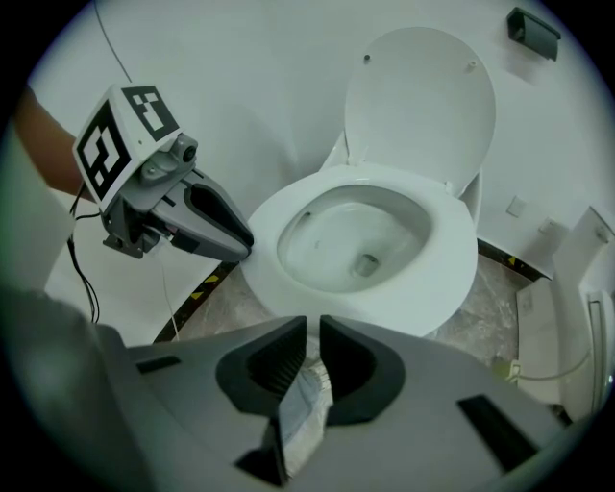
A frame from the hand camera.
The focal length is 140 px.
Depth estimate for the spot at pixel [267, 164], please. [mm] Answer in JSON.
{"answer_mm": 751}
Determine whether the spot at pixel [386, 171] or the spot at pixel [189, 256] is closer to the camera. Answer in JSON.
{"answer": "spot at pixel [386, 171]"}
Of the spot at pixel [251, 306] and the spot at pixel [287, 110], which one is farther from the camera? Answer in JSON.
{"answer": "spot at pixel [287, 110]"}
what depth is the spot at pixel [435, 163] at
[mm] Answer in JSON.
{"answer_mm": 259}
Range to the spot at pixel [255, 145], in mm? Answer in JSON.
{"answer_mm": 642}
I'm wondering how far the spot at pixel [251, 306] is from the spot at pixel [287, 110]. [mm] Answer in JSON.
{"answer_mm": 1105}
